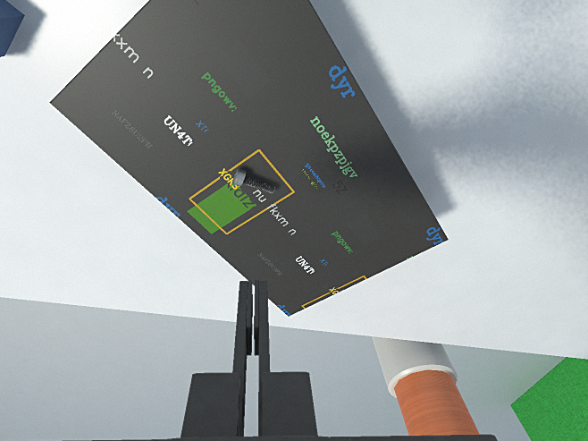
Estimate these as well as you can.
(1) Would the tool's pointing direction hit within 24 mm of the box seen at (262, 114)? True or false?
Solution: False
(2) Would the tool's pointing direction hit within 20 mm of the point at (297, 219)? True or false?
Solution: False
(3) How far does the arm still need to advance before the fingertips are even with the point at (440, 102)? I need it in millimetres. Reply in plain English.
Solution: Only counting the approach direction, the point at (440, 102) is forward of the fingertip plane by 155 mm.
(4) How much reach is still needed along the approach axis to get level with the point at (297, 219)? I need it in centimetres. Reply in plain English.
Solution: Only counting the approach direction, the point at (297, 219) is forward of the fingertip plane by 11.2 cm.
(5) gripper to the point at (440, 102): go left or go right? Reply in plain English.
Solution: Relative to the end effector, the point at (440, 102) falls on the right.
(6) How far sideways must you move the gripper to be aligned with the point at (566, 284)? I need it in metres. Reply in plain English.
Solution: Measured sideways from the fingers, the position of the point at (566, 284) is 0.336 m to the right.
